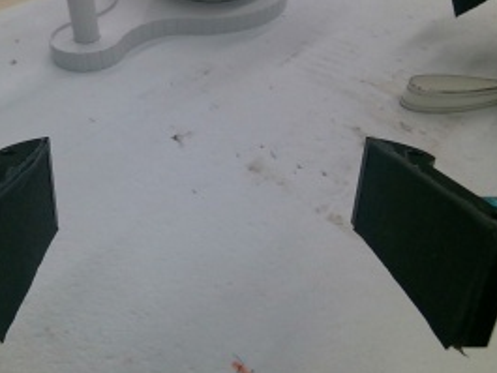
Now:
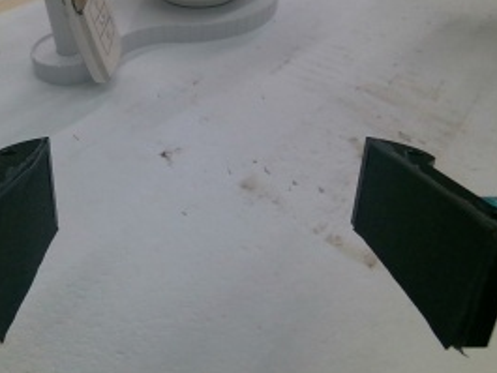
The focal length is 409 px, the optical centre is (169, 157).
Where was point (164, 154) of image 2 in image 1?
[175, 137]
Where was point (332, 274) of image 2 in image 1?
[333, 249]
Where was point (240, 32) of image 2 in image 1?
[251, 26]
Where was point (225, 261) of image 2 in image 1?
[232, 235]
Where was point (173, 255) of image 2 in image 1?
[183, 229]
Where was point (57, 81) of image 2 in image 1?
[74, 68]
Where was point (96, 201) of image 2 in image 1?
[111, 178]
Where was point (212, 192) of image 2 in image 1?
[221, 172]
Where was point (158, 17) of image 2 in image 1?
[171, 10]
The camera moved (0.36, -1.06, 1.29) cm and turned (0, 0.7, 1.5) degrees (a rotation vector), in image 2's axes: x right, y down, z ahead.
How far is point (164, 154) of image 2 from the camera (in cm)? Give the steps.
Same point in image 1: (175, 137)
Lens distortion: small
With the camera's turn undone = (175, 137) rotated by (0, -0.7, -1.5) degrees = (169, 137)
Parallax in y = 137 - 154 = -17 px
Pixels from centre = 137 - 157 = -20 px
Depth = (focal length * move down - pixels from centre * move ahead) / parallax = (409 * (-1.06) - (-20) * 1.29) / (-17) = (-433.54 - (-25.8)) / (-17) = -407.74 / (-17) = 24.0 cm
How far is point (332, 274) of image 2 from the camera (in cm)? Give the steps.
Same point in image 1: (333, 249)
Lens distortion: small
With the camera's turn undone = (333, 249) rotated by (0, -0.7, -1.5) degrees = (330, 244)
Parallax in y = 244 - 274 = -30 px
Pixels from centre = 244 - 157 = 87 px
Depth = (focal length * move down - pixels from centre * move ahead) / parallax = (409 * (-1.06) - 87 * 1.29) / (-30) = (-433.54 - 112.23) / (-30) = -545.77 / (-30) = 18.2 cm
